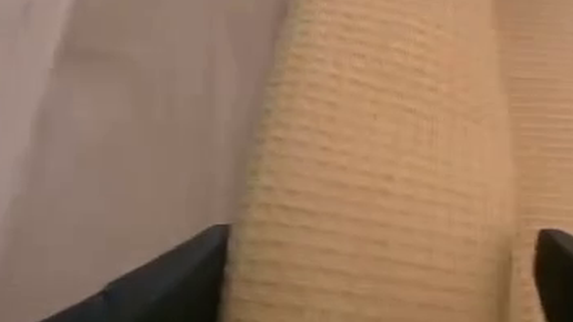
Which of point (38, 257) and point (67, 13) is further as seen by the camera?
point (67, 13)

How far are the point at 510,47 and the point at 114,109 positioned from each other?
130mm

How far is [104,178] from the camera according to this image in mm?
152

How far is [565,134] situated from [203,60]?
0.385 ft

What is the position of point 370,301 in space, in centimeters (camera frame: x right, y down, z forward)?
(1.6, 2.7, 9.8)

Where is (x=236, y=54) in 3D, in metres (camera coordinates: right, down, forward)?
(-0.016, -0.034, 0.171)

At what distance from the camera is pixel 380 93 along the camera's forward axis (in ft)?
0.381

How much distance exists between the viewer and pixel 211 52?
17.1 centimetres

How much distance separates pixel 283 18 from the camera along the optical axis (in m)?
0.177

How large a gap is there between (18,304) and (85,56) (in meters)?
0.076

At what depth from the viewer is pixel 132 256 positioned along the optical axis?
0.468ft

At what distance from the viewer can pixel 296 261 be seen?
3.89 inches

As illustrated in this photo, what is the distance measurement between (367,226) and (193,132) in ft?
0.241

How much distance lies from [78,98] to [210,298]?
0.099 m

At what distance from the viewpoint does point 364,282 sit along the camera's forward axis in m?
0.099

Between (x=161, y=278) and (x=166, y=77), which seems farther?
(x=166, y=77)

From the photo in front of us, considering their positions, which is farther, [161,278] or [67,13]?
[67,13]

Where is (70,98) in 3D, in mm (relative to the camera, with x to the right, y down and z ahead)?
(-64, -19, 164)

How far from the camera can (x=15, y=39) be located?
172 millimetres

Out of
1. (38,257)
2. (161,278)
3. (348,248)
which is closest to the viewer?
(161,278)

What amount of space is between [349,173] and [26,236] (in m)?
0.091

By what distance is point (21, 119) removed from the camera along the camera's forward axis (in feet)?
0.525

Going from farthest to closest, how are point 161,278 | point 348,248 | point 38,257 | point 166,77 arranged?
point 166,77
point 38,257
point 348,248
point 161,278
